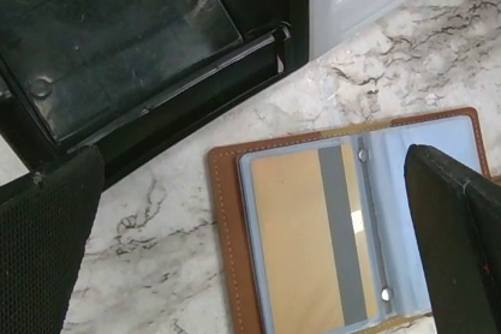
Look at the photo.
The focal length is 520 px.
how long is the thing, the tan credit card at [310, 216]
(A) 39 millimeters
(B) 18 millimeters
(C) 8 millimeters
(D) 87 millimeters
(D)
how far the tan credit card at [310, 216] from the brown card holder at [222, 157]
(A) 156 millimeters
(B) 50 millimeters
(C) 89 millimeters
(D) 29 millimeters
(B)
